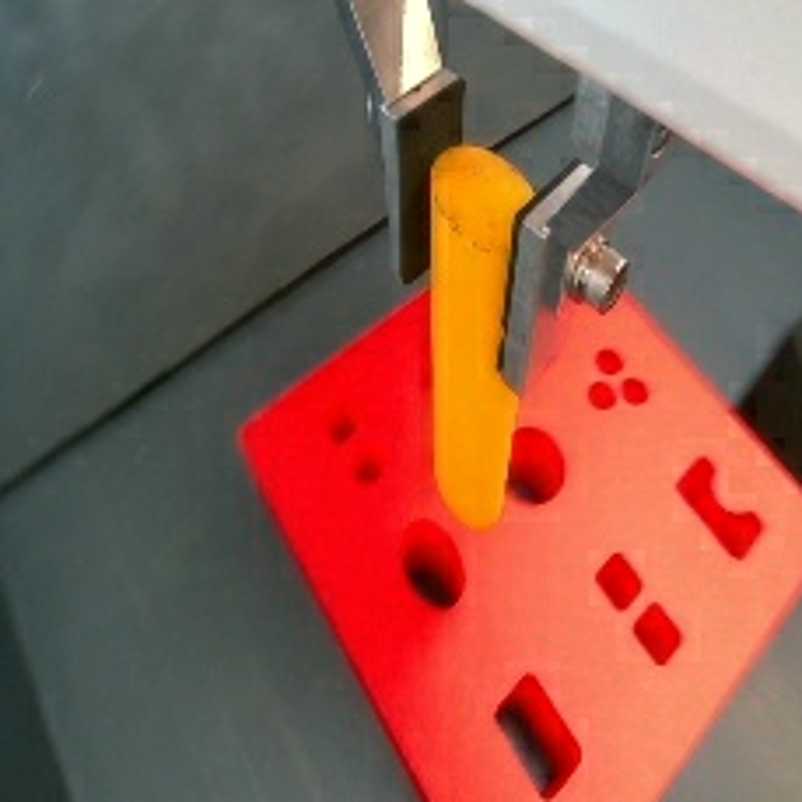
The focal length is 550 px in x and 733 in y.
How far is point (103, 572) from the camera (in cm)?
30.9
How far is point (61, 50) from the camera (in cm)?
30.3
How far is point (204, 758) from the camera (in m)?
0.27
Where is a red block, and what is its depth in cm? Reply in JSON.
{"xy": [544, 677], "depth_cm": 25.0}
